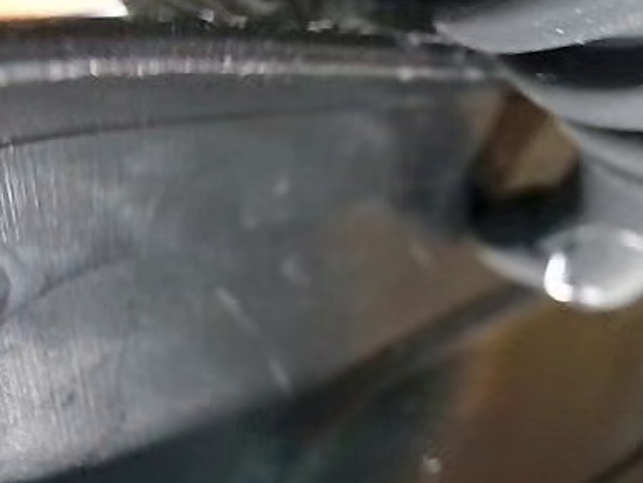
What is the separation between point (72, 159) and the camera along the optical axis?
0.064m

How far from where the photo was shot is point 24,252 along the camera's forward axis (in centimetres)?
6.7

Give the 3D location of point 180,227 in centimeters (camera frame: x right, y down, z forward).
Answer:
(-2.1, -0.2, 7.5)

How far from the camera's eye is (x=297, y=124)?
0.078m

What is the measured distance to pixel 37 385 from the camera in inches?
2.69

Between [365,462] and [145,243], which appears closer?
[145,243]

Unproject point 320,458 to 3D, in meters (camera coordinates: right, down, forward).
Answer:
(0.000, 0.052, 0.117)

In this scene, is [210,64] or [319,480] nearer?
[210,64]

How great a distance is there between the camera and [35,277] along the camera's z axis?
6.7 cm

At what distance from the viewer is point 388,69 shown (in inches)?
3.22

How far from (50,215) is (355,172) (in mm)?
46

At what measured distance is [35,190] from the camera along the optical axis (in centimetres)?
6.5

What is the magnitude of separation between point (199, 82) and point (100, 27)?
0.48 inches

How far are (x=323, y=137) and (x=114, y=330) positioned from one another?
43 mm

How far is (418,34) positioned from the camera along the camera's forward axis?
0.081 meters

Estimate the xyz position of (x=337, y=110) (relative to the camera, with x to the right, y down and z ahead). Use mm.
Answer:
(2, -20, 81)

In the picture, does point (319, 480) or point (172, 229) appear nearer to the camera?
point (172, 229)

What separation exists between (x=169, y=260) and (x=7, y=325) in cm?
2.2

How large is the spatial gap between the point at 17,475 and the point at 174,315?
30 millimetres

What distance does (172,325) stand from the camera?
0.254ft

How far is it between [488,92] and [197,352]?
69 millimetres
